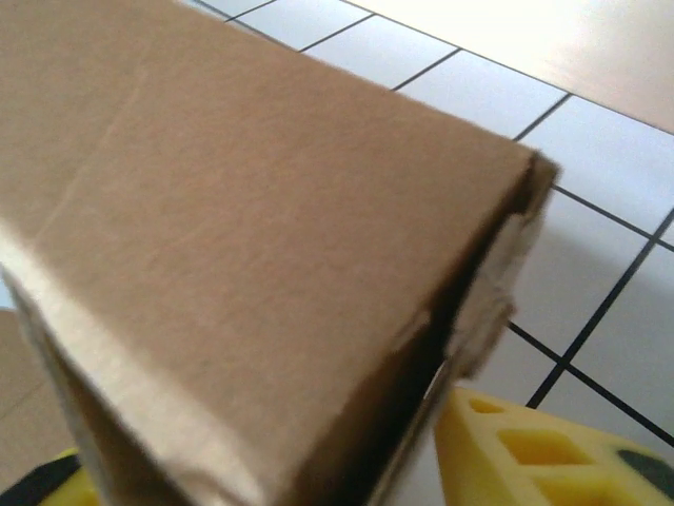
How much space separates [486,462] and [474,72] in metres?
0.334

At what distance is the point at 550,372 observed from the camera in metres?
0.185

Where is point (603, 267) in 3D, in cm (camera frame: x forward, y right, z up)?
(21.6, 14.0, -0.5)

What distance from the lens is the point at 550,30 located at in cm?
29.5

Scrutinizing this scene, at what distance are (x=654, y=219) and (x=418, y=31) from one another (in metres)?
0.257

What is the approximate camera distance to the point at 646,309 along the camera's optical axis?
0.201 m

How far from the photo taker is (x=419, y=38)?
366 mm

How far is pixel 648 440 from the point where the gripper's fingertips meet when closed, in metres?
0.150

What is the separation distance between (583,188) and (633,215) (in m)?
0.031

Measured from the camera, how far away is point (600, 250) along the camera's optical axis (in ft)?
0.731

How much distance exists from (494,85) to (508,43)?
1.49 inches

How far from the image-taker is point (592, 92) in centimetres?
29.8

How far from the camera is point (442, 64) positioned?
33.9cm

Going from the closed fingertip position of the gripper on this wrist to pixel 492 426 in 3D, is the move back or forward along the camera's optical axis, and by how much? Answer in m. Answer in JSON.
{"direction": "back", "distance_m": 0.022}

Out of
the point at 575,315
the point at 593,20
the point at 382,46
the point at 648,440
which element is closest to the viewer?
the point at 648,440

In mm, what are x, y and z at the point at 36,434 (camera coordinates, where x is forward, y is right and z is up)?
(175, -127, -75)

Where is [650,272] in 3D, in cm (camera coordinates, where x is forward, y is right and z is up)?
(21.3, 16.3, -0.8)

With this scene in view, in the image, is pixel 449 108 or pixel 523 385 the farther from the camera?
pixel 449 108

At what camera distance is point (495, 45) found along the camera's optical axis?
33.1 cm

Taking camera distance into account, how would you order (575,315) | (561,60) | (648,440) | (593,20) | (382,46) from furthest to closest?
(382,46) → (561,60) → (593,20) → (575,315) → (648,440)

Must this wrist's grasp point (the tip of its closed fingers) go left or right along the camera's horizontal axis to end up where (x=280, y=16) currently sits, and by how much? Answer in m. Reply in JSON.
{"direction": "left", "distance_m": 0.057}

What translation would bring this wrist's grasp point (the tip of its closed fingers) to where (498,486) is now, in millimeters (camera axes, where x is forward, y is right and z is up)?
(-35, 21, 2)

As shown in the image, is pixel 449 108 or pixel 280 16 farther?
pixel 280 16

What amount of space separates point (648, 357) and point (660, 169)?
0.451ft

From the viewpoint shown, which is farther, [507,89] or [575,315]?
[507,89]

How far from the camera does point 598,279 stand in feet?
0.696

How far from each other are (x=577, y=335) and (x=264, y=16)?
391mm
